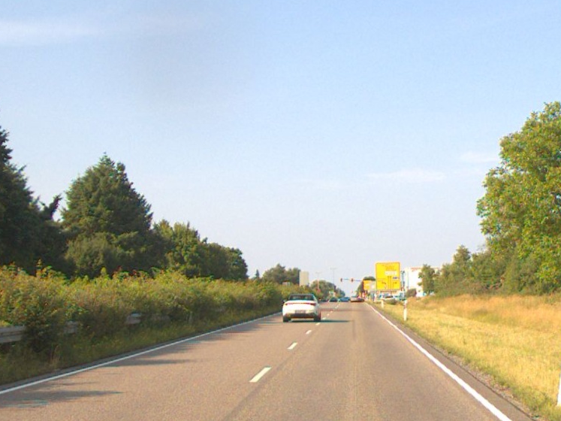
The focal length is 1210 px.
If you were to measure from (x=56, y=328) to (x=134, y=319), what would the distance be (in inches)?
464

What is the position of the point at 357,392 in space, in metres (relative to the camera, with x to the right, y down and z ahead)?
(1.18, 2.66, 18.43)

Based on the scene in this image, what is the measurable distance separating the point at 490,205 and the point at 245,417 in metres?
47.9

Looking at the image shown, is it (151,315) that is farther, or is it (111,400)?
(151,315)

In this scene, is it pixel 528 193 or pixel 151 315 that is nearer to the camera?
pixel 151 315

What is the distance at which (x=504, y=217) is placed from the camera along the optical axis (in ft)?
211

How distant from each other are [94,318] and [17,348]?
6.49 metres

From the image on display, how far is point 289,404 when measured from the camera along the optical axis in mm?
16527

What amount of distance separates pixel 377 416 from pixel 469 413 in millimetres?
1307

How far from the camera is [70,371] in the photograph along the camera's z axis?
922 inches

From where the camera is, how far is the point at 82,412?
15.5m

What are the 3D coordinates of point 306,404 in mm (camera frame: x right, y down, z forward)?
(354, 2538, 16573)

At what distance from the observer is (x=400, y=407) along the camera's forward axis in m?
16.0

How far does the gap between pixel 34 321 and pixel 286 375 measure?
5789 millimetres

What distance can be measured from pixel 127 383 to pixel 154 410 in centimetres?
475

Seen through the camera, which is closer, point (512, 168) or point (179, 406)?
point (179, 406)

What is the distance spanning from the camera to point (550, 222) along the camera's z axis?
6363cm

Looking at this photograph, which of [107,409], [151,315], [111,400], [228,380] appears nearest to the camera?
[107,409]

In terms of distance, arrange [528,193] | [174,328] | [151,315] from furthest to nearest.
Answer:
[528,193] > [174,328] > [151,315]

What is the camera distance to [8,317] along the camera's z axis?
80.4ft

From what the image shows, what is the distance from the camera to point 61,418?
14.7 meters

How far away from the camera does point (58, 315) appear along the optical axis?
25422mm

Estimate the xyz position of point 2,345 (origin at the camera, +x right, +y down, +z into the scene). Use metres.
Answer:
(-5.38, 2.51, 24.04)
